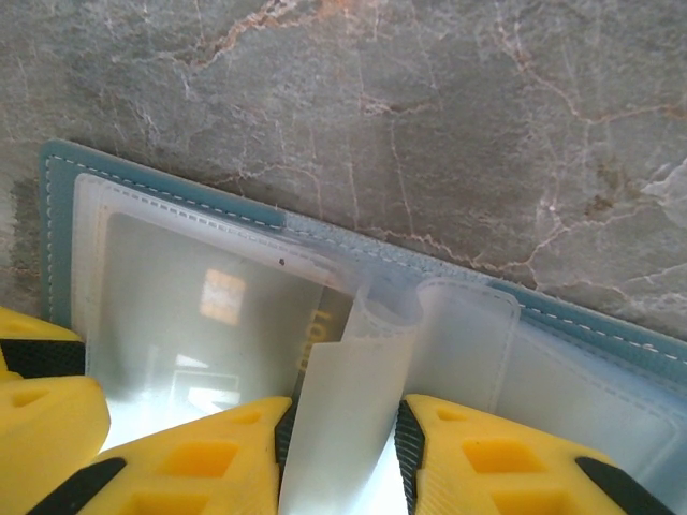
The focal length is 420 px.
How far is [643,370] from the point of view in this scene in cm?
7.9

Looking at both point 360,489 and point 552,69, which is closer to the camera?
point 552,69

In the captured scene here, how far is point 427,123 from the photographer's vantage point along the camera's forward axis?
7.6 cm

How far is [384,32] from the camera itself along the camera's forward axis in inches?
2.89

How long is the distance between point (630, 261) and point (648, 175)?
1.5 cm

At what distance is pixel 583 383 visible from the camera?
0.08 m

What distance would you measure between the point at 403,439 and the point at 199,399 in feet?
0.16

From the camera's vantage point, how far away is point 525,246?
0.259 feet

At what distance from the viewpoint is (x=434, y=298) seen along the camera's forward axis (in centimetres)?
8.3

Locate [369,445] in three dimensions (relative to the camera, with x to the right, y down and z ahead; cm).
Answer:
(0.5, 4.0, 8.8)

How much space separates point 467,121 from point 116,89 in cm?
7.2

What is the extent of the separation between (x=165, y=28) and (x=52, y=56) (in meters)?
0.03

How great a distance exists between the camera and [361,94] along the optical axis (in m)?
0.08

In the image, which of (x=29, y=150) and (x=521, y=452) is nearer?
(x=521, y=452)

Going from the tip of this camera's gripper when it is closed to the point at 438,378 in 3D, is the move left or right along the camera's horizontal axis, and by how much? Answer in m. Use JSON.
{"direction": "right", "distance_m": 0.019}

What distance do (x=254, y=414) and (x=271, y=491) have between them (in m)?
0.01

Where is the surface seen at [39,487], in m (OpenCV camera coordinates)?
(-0.053, 0.040, 0.071)

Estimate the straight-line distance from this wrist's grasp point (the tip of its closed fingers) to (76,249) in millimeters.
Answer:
72

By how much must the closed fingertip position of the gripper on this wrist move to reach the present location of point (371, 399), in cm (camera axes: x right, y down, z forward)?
(0.4, -0.6, -0.9)

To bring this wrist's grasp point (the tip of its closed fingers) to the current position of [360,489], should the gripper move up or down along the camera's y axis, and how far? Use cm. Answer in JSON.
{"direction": "down", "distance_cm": 1.8}

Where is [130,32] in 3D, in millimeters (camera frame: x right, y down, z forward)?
(-44, -45, 84)

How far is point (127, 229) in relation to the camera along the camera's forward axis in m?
0.09

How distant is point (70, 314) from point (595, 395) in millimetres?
118

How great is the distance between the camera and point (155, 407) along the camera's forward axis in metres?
0.10
